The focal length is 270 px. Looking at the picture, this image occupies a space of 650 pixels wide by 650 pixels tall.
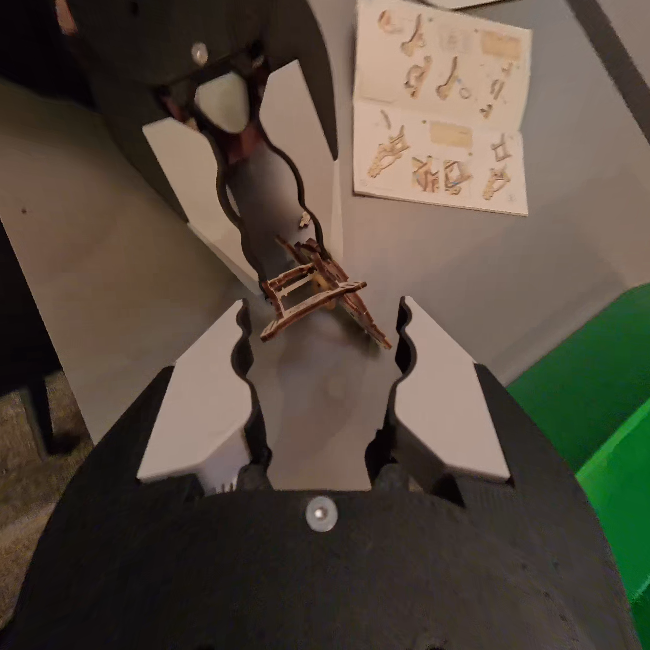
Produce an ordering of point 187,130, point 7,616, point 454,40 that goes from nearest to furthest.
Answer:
1. point 187,130
2. point 454,40
3. point 7,616

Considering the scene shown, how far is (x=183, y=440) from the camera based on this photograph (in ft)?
0.215

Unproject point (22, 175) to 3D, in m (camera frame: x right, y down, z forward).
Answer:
(-0.201, -0.099, 0.181)

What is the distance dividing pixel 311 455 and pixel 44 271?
211 mm

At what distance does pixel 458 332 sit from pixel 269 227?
0.171m

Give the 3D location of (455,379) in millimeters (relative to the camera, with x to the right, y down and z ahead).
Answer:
(40, 17, 84)

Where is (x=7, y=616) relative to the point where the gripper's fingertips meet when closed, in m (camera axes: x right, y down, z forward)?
(-0.761, 0.714, 0.501)

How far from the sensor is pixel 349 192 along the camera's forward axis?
223 mm

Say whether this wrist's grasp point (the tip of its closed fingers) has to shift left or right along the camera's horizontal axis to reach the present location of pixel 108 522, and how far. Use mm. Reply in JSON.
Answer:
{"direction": "left", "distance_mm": 41}

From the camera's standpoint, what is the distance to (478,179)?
0.245 m

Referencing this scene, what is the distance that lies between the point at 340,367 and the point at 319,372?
0.016 metres

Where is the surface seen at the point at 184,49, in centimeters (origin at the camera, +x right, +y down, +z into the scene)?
(-5.4, -10.6, 10.5)

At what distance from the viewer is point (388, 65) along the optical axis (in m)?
0.233

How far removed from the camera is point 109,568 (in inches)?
1.73

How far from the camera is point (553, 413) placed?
15.1cm

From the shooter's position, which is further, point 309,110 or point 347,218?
point 347,218

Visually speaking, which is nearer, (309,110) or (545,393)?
(309,110)

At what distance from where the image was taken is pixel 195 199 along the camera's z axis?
133 mm

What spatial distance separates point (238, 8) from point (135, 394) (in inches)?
7.81

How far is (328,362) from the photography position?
199 millimetres

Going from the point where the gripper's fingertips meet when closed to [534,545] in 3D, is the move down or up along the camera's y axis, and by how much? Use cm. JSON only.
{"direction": "down", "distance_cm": 5.4}

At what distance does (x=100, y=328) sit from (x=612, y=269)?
42.8 centimetres

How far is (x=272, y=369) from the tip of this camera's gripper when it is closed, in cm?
7.1

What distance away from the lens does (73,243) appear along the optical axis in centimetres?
18.0

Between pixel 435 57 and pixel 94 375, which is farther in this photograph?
pixel 435 57

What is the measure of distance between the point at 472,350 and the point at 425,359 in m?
0.155

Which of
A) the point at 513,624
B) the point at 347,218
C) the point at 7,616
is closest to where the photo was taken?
the point at 513,624
